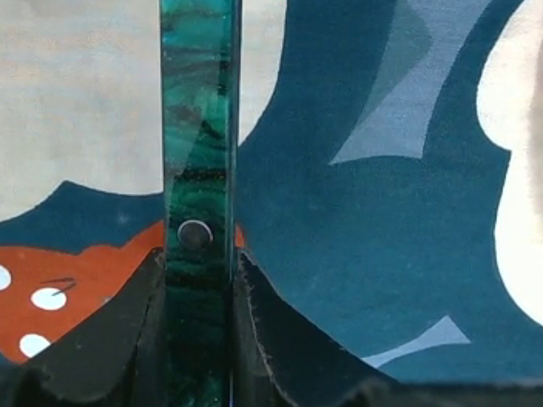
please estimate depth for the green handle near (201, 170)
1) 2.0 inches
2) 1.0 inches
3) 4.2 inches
3)
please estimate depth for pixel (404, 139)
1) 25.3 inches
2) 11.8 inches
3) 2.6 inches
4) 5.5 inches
4)
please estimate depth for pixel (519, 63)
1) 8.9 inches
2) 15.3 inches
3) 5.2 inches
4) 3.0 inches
3)
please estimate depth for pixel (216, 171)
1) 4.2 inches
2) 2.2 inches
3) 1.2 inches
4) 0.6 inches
1)
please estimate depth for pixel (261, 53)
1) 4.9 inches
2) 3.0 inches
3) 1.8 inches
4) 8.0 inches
1)
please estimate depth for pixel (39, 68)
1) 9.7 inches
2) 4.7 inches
2)
